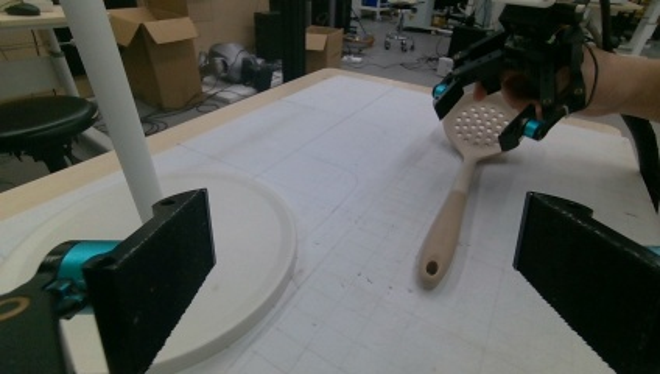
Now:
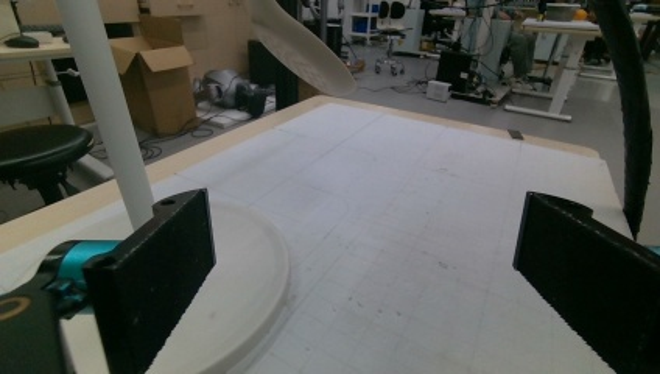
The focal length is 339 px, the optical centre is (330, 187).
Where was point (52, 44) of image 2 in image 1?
[53, 12]
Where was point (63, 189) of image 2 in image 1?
[67, 160]
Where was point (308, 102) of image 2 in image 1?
[317, 74]
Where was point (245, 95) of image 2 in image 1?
[251, 70]
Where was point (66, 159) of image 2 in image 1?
[70, 131]
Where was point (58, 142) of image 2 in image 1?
[62, 114]
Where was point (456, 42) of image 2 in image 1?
[470, 17]
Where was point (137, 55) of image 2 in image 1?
[141, 26]
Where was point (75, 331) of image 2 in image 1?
hidden
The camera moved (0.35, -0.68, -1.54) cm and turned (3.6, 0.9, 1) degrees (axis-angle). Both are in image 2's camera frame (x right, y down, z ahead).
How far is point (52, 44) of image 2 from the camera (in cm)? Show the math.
In image 1: (53, 12)
Lens distortion: small
With the camera's turn undone = (53, 12) rotated by (-3.6, -0.9, -1) degrees = (50, 41)
Parallax in y = 41 - 44 = -3 px, too small to triangulate
Depth ≈ 147.1 cm
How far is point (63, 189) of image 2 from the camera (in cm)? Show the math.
In image 1: (67, 160)
Lens distortion: small
With the camera's turn undone = (67, 160) rotated by (-3.6, -0.9, -1) degrees = (59, 186)
Parallax in x = 59 - 63 = -4 px, too small to triangulate
Depth ≈ 105.0 cm
